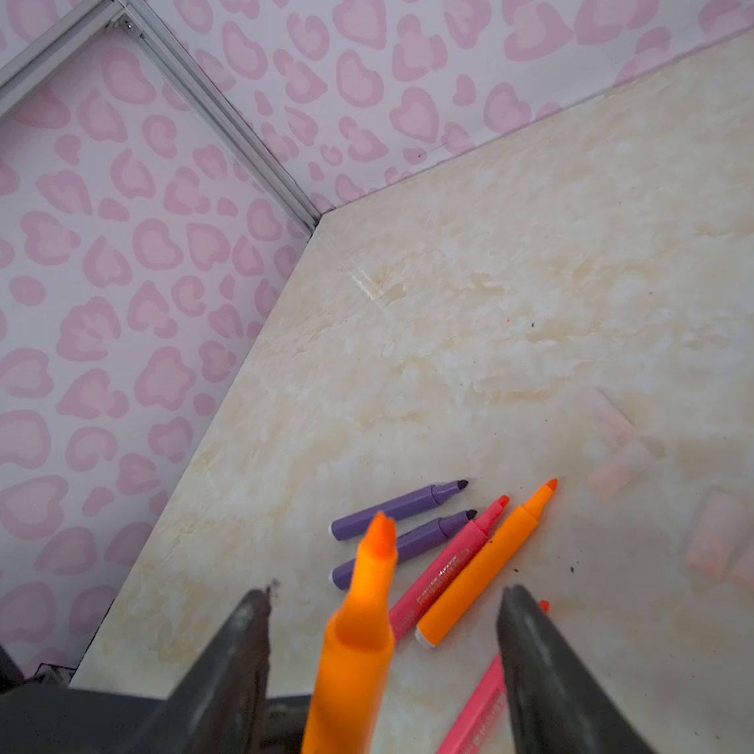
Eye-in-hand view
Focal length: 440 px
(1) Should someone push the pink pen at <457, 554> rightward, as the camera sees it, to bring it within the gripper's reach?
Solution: no
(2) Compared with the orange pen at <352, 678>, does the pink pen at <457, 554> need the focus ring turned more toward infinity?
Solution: yes
